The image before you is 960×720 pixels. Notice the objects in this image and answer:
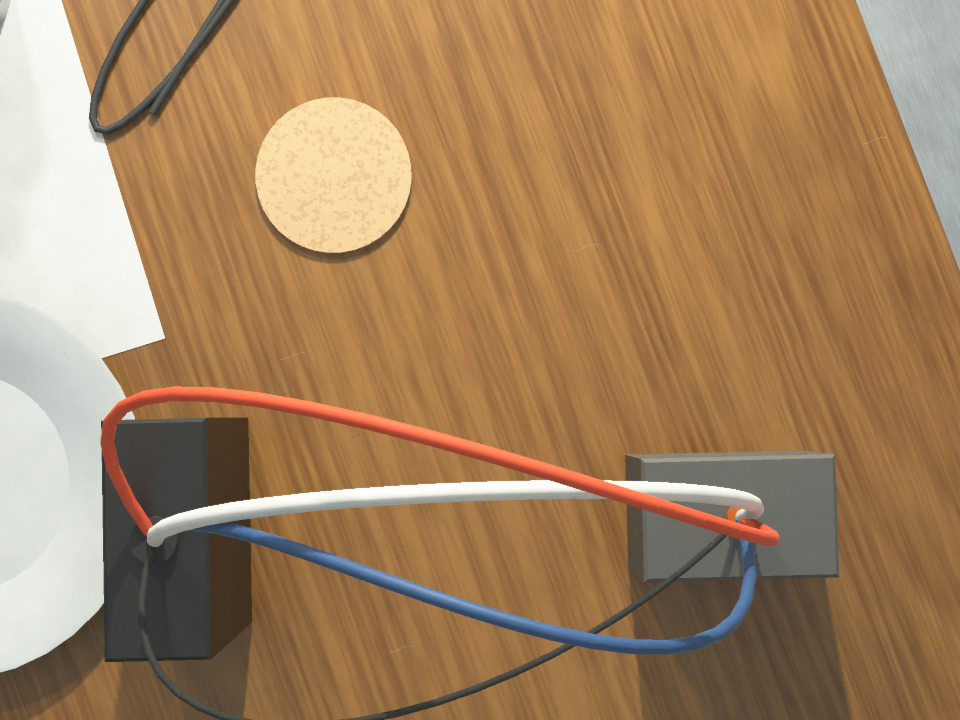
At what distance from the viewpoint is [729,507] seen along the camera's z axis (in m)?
0.803

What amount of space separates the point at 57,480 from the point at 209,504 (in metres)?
0.173

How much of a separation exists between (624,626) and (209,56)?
42.0 cm

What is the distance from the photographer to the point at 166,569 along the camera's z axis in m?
0.752

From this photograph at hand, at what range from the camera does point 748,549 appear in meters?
0.756

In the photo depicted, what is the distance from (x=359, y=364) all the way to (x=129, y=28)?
9.58 inches

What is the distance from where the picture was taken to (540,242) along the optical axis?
2.949ft

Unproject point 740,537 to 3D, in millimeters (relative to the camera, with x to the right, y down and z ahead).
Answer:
(110, 75, 636)

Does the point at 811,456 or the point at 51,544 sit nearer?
the point at 811,456

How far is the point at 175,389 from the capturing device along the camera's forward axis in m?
0.646

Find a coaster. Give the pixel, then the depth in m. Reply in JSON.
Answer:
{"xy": [333, 175], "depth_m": 0.896}

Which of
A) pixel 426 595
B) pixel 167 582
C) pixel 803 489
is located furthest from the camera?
pixel 803 489

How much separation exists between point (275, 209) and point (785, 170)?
30.5 centimetres

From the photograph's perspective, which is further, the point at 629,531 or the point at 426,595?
the point at 629,531

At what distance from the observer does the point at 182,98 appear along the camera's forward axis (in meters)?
0.902

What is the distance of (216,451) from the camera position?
78.2 cm

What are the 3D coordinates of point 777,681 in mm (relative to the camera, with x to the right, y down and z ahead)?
(176, 190, 889)

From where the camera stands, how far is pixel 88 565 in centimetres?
87.8
